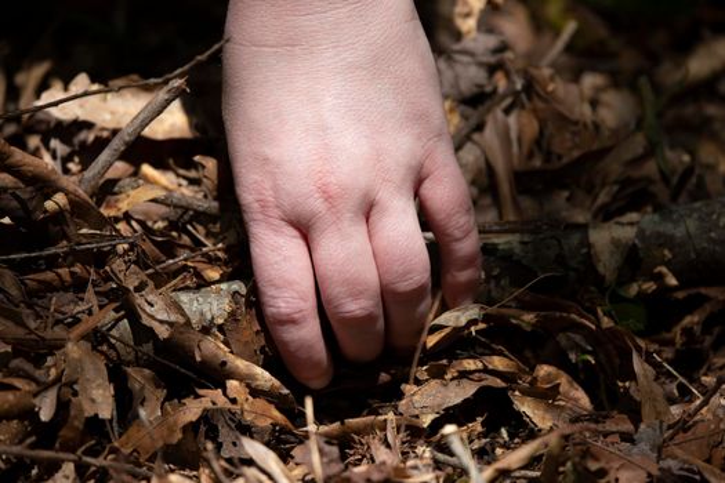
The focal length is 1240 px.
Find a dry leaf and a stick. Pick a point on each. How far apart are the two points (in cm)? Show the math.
Dry leaf: at (116, 109), depth ≈ 47.6 cm
Stick: at (130, 134), depth ≈ 42.4 cm
Gap across the image ≈ 2.1 cm
Depth gap = 47.6 − 42.4 = 5.2 cm
Distance = √(gap across the image² + depth gap²) = √(2.1² + 5.2²) = 5.6 cm
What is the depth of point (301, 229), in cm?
39.7
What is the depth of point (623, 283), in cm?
44.9
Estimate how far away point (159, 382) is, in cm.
39.1
